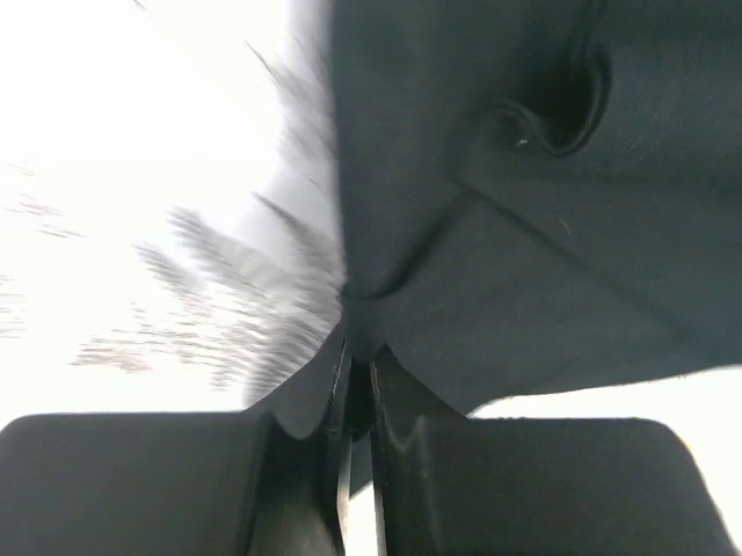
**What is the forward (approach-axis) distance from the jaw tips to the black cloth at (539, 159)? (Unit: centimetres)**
4.2 centimetres

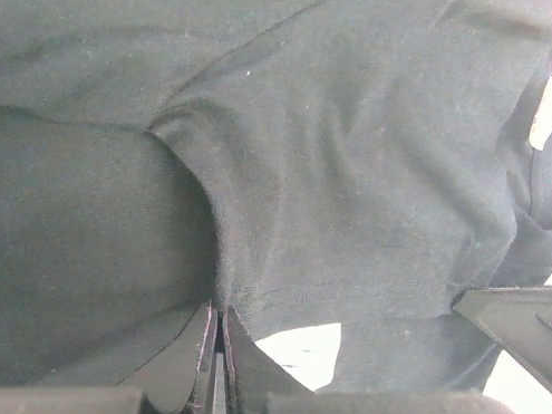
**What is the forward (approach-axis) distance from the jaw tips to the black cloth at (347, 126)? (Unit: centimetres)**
6.5 centimetres

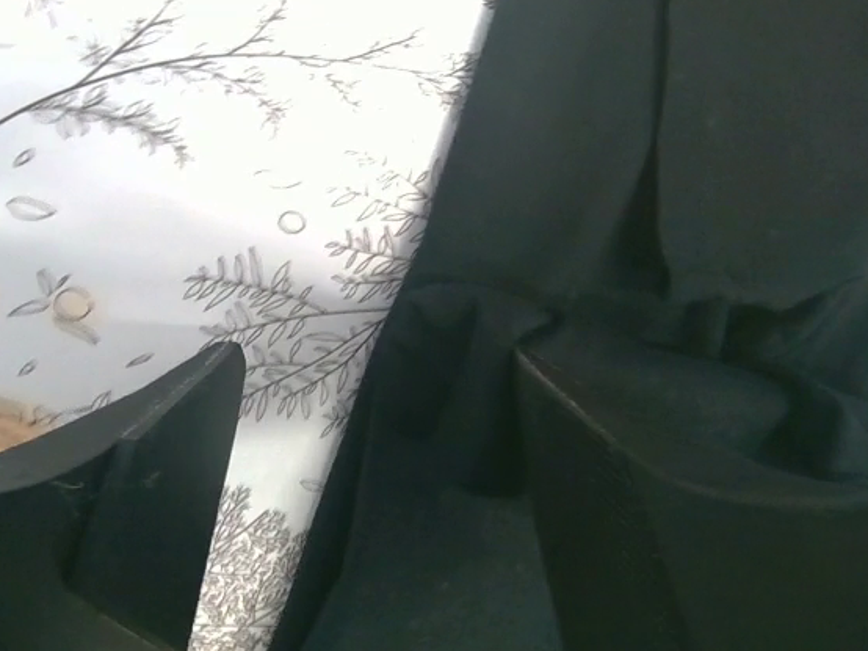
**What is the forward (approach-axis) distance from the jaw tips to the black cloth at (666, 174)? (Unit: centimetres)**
5.4 centimetres

